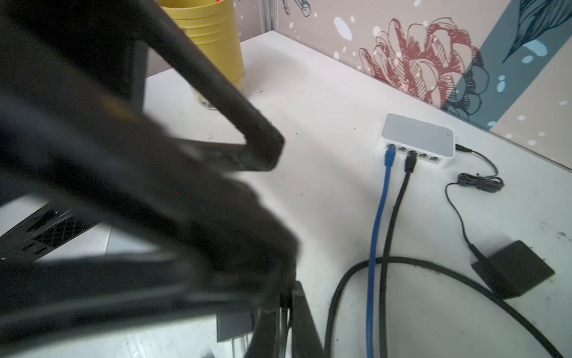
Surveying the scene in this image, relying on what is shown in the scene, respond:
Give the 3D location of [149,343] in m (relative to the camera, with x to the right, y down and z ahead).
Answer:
(-0.129, 0.150, 0.192)

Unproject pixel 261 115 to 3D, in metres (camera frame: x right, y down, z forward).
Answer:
(-0.009, -0.022, 0.079)

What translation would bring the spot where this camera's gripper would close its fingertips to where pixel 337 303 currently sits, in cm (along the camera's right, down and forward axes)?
(5.4, 6.9, 10.8)

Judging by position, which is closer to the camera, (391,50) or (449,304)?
(449,304)

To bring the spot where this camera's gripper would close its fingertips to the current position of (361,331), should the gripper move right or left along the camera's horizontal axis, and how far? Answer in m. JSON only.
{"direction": "right", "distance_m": 0.075}

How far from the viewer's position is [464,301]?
0.669ft

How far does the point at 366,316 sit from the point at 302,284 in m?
0.067

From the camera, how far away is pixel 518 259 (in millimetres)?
201

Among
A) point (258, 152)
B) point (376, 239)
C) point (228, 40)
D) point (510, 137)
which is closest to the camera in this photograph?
point (258, 152)

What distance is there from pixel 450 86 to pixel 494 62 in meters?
0.064

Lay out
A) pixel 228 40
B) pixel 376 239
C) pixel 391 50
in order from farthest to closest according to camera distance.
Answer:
pixel 391 50 > pixel 228 40 > pixel 376 239

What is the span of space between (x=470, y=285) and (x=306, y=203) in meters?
0.190

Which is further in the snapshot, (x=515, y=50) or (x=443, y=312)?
(x=515, y=50)

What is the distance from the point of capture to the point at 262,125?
79 millimetres

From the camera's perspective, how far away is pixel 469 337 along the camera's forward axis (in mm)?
187

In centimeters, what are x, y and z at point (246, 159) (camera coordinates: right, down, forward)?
(-1.7, -0.6, 8.7)

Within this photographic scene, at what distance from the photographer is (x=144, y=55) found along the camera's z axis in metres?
0.073

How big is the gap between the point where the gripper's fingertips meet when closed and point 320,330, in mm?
138

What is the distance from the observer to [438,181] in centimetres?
28.7

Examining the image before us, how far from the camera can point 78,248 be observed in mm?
247

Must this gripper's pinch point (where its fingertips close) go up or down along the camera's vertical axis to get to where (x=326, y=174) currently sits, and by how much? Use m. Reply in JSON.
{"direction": "up", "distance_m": 0.052}

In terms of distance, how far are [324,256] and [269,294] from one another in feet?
0.577

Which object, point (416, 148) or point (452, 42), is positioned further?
point (452, 42)

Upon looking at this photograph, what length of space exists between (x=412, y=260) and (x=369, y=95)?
1.014 ft

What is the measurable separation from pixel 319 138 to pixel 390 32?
28.7 cm

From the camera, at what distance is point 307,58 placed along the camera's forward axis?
0.511m

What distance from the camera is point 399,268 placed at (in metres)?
0.223
